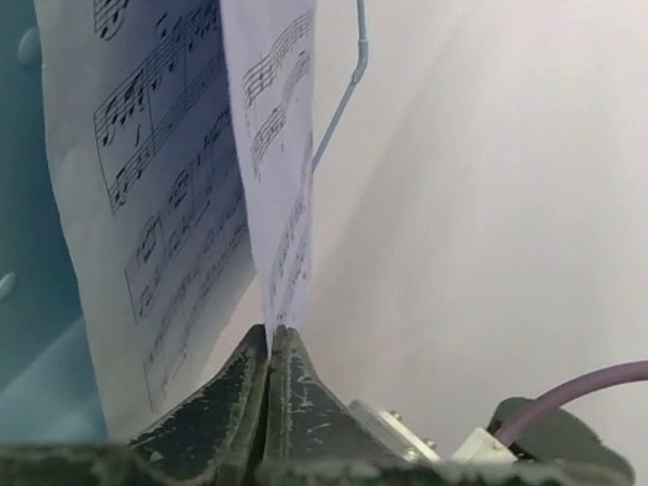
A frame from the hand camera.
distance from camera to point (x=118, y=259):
16.5 cm.
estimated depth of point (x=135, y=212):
16.7 cm.
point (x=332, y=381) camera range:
70.1 cm.
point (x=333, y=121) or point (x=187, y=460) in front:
Point (x=187, y=460).
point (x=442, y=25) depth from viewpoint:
56.8 cm.
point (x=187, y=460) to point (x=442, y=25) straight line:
55.5 cm.
